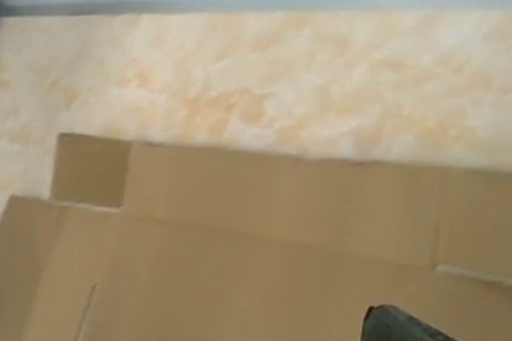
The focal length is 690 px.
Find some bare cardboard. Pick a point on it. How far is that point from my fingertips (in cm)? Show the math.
Where the fingertips would meet: pixel (150, 324), depth ≈ 14.9 cm
Bare cardboard: pixel (428, 216), depth ≈ 40.8 cm
Ahead = object depth - fingertip depth = 40.8 - 14.9 = 25.9 cm
Right of the fingertips ≈ 15.7 cm
Down from the fingertips ≈ -2.8 cm
Distance = √(ahead² + right² + down²) = √(25.9² + 15.7² + (-2.8)²) = 30.4 cm
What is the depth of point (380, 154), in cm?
43.8
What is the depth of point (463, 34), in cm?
42.9
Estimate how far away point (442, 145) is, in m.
0.41
